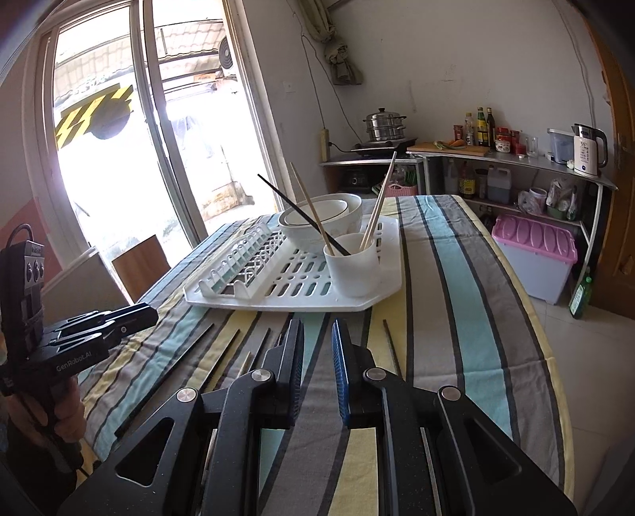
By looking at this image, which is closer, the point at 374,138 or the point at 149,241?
the point at 149,241

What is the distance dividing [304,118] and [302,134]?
0.392 feet

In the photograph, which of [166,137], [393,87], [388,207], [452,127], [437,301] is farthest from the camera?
[393,87]

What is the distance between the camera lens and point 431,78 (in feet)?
3.70

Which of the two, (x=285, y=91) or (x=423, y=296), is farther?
(x=285, y=91)

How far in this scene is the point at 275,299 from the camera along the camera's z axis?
1.156 ft

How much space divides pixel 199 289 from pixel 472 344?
0.45 metres

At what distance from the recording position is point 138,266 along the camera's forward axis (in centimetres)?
101.1

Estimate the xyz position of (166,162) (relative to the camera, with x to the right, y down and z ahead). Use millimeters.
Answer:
(-808, -563, 1055)

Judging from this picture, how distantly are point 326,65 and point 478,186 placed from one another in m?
1.37

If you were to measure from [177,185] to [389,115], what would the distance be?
130.3 cm

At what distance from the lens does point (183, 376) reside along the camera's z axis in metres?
0.26

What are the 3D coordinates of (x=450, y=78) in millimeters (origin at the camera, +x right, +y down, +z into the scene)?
(869, -1210, 1042)

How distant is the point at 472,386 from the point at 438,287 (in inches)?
6.08

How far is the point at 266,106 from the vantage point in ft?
4.15

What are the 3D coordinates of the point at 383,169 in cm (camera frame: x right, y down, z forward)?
(44.7, -64.0, 149.0)

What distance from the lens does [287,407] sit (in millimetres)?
68

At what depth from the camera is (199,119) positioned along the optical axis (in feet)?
8.03

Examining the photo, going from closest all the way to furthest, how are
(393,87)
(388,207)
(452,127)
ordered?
(388,207) → (452,127) → (393,87)

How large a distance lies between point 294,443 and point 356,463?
5.9 centimetres

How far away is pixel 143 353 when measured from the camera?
31.4 cm

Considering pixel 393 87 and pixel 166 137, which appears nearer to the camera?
pixel 166 137

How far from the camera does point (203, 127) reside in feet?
8.22
